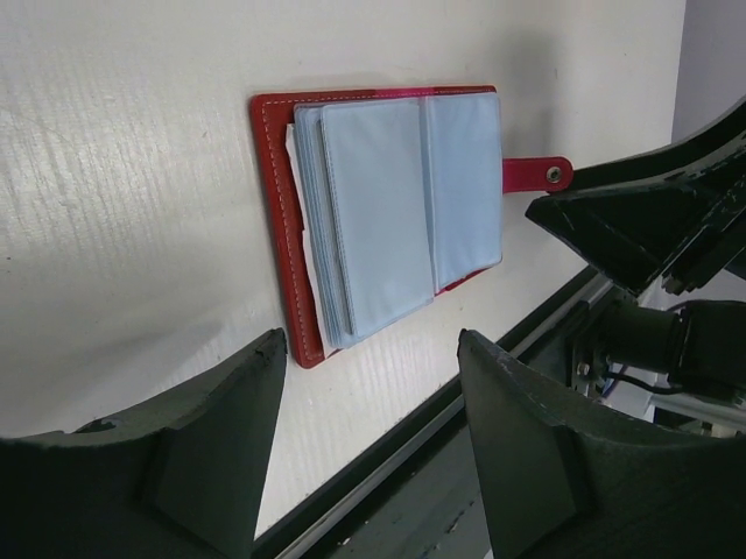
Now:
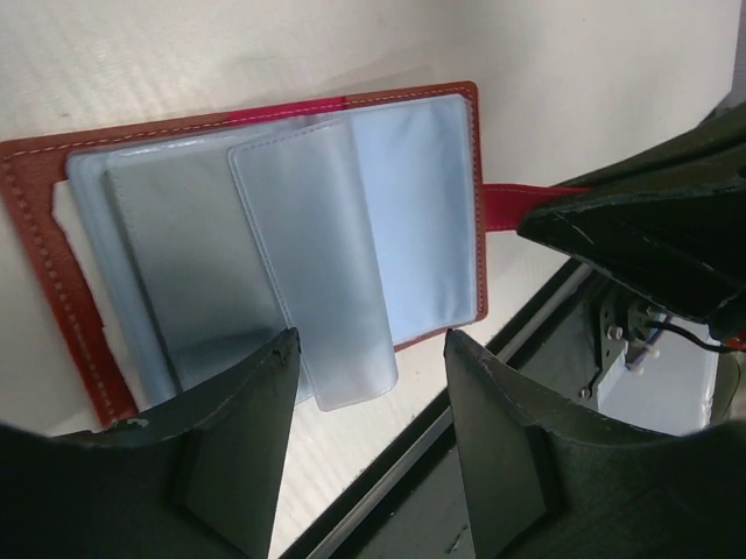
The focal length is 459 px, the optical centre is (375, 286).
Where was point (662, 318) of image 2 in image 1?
[618, 369]
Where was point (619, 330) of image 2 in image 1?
[586, 366]
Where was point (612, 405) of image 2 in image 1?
hidden
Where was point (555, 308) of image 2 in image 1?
[541, 334]
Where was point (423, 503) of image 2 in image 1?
[436, 473]
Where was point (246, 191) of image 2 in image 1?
[392, 143]
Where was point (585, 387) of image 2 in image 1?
hidden
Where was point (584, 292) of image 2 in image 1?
[562, 327]
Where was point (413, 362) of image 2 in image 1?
[447, 334]
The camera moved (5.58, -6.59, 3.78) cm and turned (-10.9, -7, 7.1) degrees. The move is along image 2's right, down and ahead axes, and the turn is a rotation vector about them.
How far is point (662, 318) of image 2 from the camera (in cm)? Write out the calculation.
In image 1: (618, 369)
Lens distortion: small
With the camera's turn undone = (618, 369) rotated by (10.9, 7, -7.1) degrees = (696, 248)
Disparity in y = 248 - 318 = -70 px
Pixels from centre = 248 - 286 = -38 px
Depth = (focal length × move down - pixels from centre × move ahead) / disparity = (459 × (-6.59) - (-38) × 3.78) / (-70) = (-3024.81 - (-143.64)) / (-70) = -2881.17 / (-70) = 41.2 cm
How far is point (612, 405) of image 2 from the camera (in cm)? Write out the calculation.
In image 1: hidden, so can't triangulate
Depth by eye ≈ 43.2 cm
